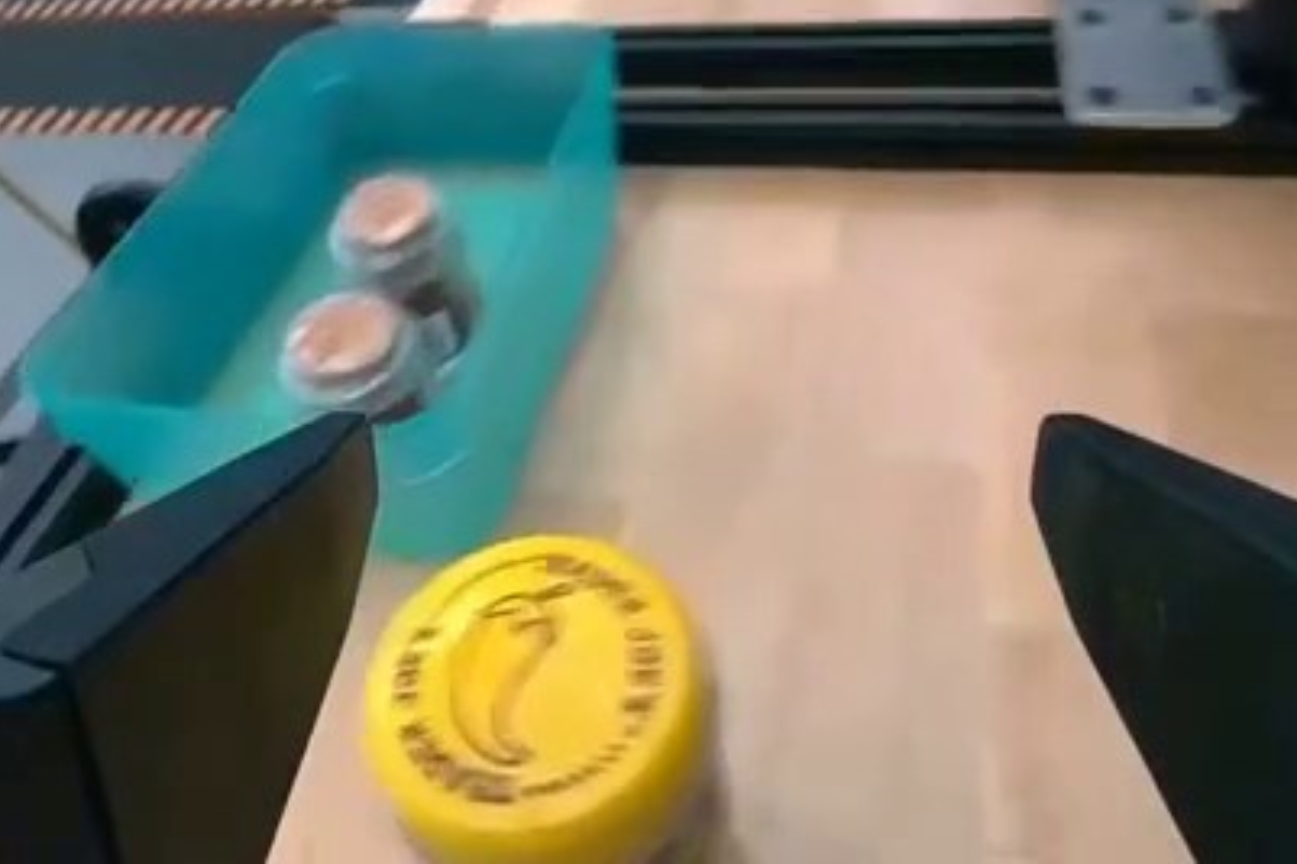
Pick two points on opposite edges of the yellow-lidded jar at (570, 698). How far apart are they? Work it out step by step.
Physical size ≈ 4.7 cm
Edges: (367, 698), (709, 698)
Size in pixels = 709 − 367 = 342 px
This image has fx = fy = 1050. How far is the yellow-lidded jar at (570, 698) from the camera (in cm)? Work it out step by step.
Distance = focal length × physical size / size in pixels = 1050 × 4.7 / 342 = 14.4 cm
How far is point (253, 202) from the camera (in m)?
0.366
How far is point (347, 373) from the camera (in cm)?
26.8
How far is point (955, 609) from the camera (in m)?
0.253
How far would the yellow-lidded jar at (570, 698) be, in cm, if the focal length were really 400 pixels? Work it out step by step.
Distance = focal length × physical size / size in pixels = 400 × 4.7 / 342 = 5.5 cm
